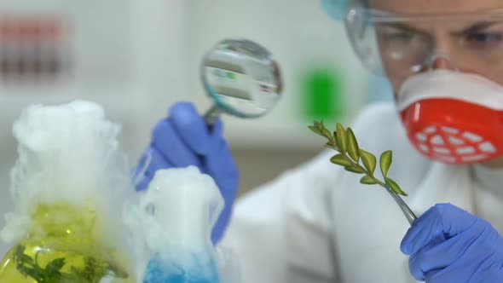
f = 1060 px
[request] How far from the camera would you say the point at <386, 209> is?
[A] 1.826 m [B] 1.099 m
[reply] B
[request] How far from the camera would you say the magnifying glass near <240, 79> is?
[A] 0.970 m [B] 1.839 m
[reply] A
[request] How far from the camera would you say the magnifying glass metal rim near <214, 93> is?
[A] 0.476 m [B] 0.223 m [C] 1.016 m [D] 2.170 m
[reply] C
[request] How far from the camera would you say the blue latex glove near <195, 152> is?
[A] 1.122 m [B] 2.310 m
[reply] A
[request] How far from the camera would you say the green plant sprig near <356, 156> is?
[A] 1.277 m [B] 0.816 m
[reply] B
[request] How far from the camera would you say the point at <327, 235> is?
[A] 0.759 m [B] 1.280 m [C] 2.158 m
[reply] B
